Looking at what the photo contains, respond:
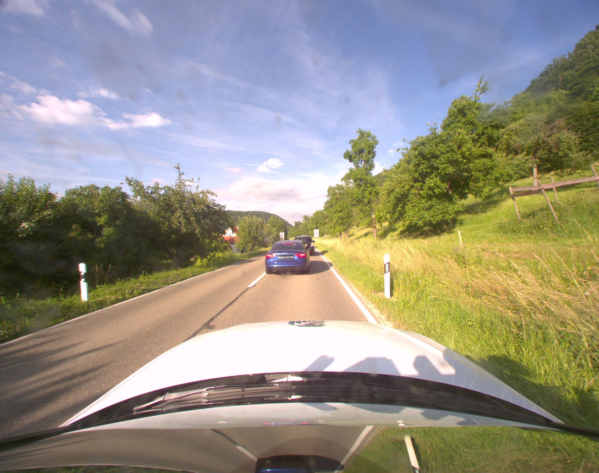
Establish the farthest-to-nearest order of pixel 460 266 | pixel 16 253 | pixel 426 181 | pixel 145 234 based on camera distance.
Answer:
pixel 426 181
pixel 145 234
pixel 16 253
pixel 460 266

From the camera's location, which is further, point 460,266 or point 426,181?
point 426,181

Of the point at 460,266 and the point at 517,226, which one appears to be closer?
the point at 460,266

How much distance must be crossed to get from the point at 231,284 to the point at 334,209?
86.3 feet

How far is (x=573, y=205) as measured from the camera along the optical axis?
334 inches

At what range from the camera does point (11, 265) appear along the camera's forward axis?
7.22m

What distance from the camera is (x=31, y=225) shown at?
22.2ft

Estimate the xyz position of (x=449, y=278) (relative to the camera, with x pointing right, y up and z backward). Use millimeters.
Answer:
(3631, -1076, -5575)

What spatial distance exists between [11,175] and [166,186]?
815cm

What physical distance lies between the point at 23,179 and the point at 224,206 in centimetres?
1137

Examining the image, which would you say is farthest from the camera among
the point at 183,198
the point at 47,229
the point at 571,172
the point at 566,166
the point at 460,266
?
the point at 571,172

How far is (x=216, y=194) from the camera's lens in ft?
54.3

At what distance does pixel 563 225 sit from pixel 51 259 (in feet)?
60.3

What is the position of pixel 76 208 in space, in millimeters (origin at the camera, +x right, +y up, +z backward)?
(-8555, 989, -8423)

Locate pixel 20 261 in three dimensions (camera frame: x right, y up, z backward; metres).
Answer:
(-9.49, -0.86, -7.51)

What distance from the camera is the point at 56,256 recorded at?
28.4 feet

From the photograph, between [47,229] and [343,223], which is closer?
[47,229]

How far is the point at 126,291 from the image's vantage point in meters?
6.45

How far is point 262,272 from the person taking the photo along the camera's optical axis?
9.50m

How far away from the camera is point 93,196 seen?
28.9 feet

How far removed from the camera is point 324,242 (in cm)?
3450

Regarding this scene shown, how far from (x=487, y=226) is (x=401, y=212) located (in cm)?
453

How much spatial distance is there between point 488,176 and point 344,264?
468 inches
